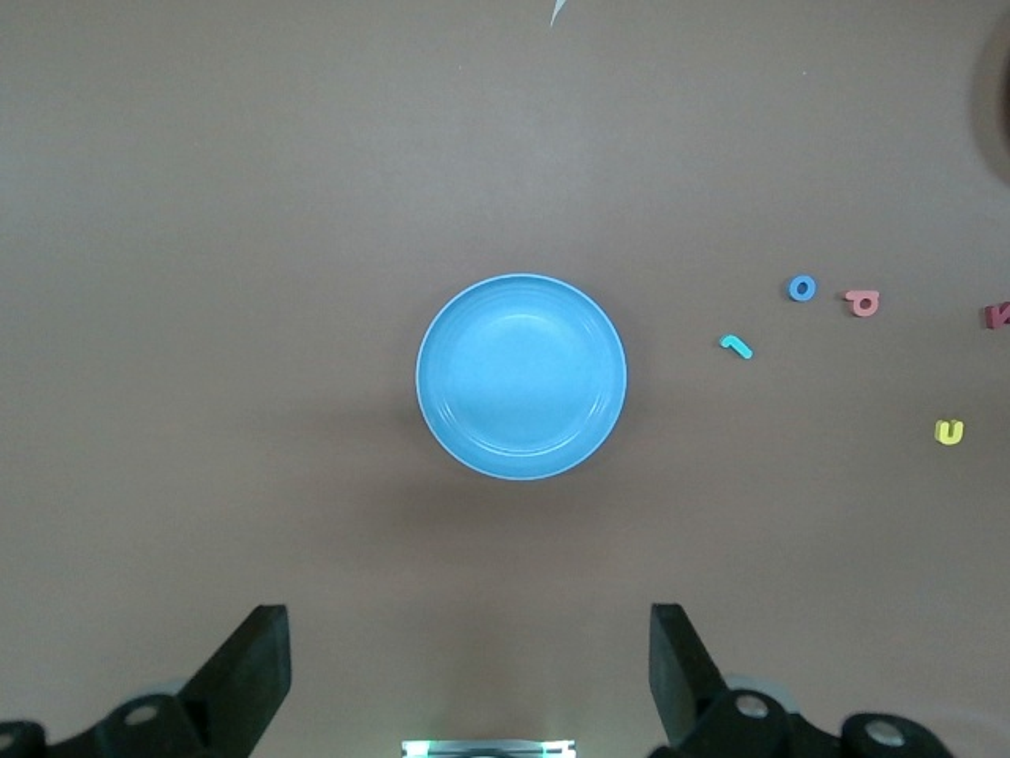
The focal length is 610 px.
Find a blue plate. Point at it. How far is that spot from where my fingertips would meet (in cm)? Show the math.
Where the fingertips would meet: pixel (471, 617), depth ≈ 16.4 cm
Blue plate: pixel (523, 376), depth ≈ 59.2 cm
Ahead = object depth - fingertip depth = 59.2 - 16.4 = 42.8 cm
Right of the fingertips ≈ 2.3 cm
Down from the fingertips ≈ -7.1 cm
Straight-line distance = √(ahead² + right² + down²) = √(42.8² + 2.3² + (-7.1)²) = 43.4 cm
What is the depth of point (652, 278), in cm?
58.2
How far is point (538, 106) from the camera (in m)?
0.551
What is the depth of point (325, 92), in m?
0.545
